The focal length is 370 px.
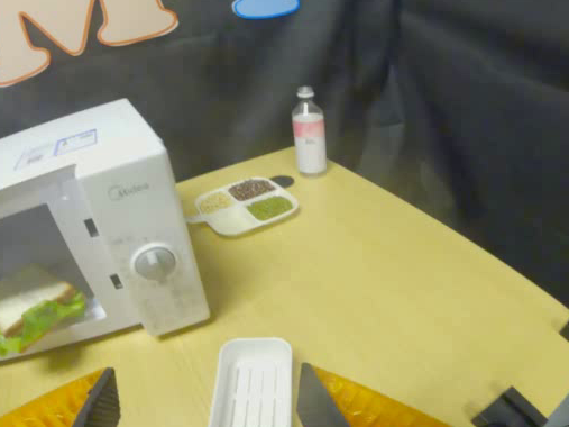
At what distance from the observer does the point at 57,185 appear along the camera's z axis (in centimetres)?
27.8

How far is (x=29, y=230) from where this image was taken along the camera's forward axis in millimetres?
525

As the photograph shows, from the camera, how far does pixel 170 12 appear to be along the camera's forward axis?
0.560 meters

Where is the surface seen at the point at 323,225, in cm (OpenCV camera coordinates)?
(6.5, 2.1, 58.6)

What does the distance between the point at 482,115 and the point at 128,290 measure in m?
0.914

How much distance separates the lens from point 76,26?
477mm

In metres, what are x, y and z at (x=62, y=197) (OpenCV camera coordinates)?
(-0.201, -0.019, 0.286)

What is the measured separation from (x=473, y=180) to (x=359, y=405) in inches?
38.07

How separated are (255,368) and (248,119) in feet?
1.976

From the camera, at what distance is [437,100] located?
2.904ft

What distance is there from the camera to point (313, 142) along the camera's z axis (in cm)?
68.4

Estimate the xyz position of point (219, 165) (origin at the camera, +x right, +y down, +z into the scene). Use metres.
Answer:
(-0.144, -0.122, 0.799)

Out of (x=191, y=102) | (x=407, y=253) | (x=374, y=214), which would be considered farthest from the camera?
(x=191, y=102)

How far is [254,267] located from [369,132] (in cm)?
66.5

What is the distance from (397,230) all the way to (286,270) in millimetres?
194

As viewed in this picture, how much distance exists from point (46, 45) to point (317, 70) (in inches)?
22.97

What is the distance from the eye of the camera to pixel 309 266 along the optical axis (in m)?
0.501

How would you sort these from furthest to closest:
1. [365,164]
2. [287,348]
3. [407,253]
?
1. [365,164]
2. [407,253]
3. [287,348]

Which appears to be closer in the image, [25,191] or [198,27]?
[25,191]

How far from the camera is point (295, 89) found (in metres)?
0.793

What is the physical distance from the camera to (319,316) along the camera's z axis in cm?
42.0

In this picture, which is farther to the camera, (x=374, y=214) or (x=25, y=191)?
(x=374, y=214)

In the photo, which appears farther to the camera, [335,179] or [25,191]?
[335,179]
